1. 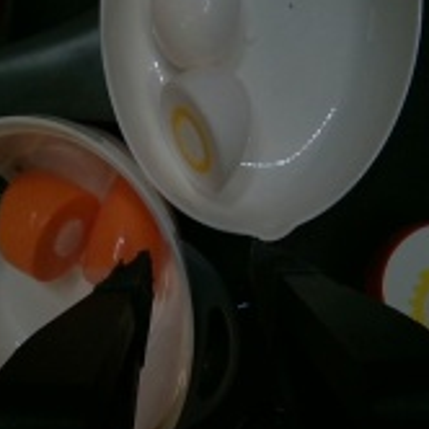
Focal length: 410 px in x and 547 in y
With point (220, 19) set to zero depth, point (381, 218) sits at 3.0 cm.
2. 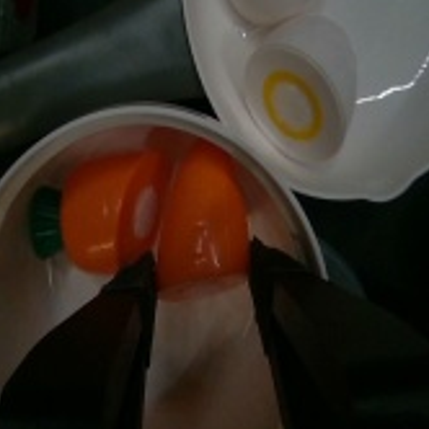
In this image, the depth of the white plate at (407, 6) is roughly 15.8 cm.
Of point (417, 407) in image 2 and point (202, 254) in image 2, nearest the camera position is point (417, 407) in image 2.
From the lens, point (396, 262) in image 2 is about 18.3 cm away.
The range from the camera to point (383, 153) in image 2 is 16.0 cm.
